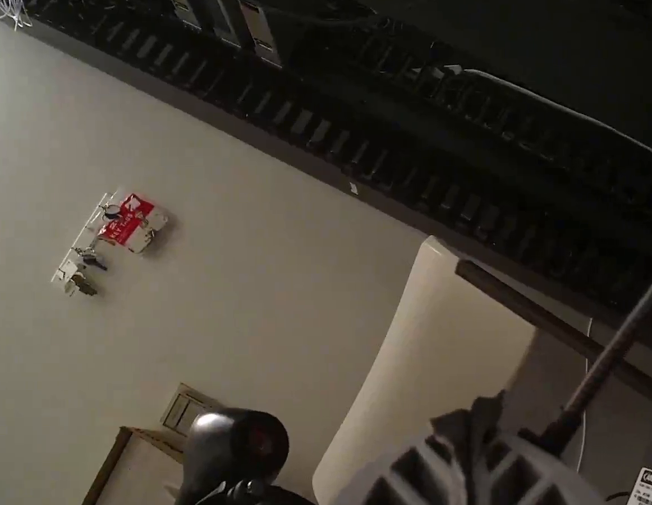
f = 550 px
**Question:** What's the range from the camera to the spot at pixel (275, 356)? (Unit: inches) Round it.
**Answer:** about 43 in

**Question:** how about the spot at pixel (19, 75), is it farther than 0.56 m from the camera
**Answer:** yep

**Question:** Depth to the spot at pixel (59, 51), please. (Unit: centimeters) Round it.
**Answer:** about 134 cm

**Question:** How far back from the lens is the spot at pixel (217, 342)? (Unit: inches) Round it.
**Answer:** about 44 in

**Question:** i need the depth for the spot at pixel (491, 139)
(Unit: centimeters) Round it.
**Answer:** about 101 cm

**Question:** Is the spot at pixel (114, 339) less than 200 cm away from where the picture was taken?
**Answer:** yep

